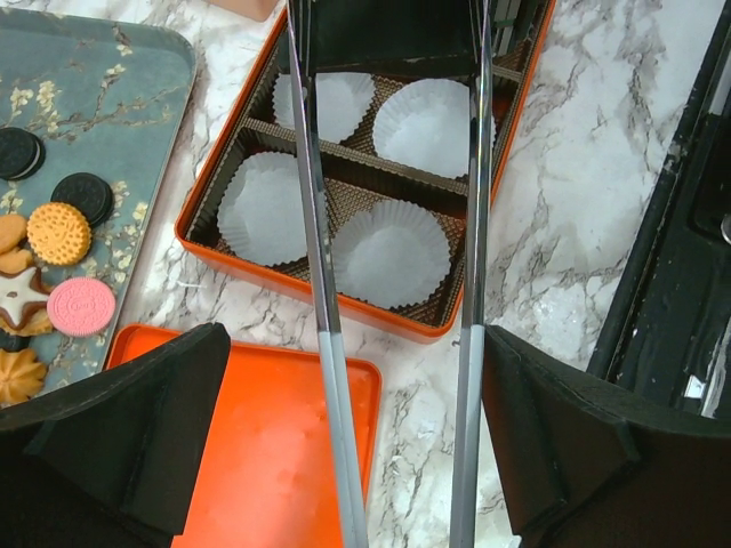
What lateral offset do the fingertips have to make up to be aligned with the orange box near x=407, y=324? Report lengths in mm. 31 millimeters right
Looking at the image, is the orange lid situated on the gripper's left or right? Left
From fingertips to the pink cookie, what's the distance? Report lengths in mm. 277 millimeters
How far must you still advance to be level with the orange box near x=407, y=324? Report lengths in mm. 80 millimeters
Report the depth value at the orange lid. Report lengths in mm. 314 millimeters
